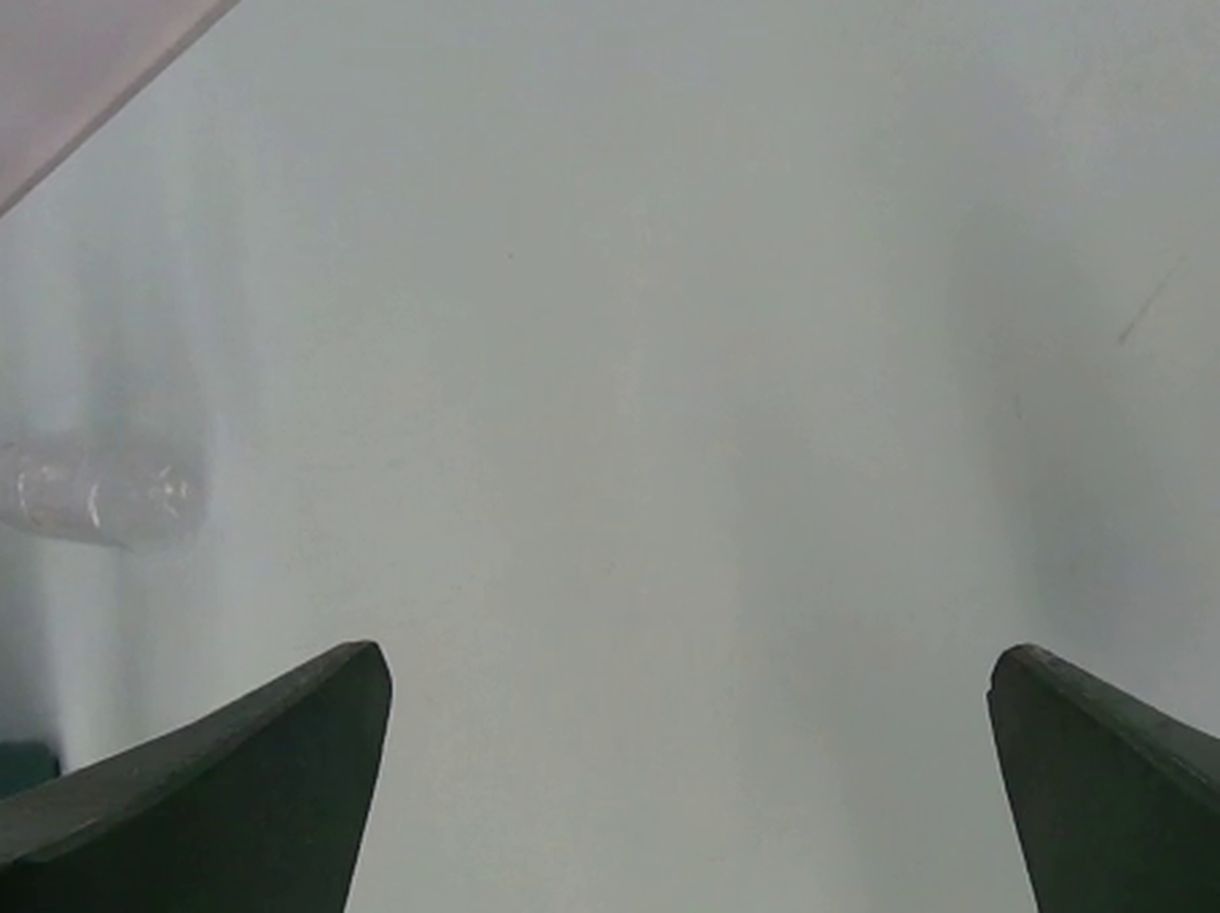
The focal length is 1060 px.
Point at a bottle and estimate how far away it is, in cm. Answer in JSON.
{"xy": [124, 495], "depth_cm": 62.1}
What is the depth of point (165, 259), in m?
0.646
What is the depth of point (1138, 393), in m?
0.337
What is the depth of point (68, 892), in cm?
7.7
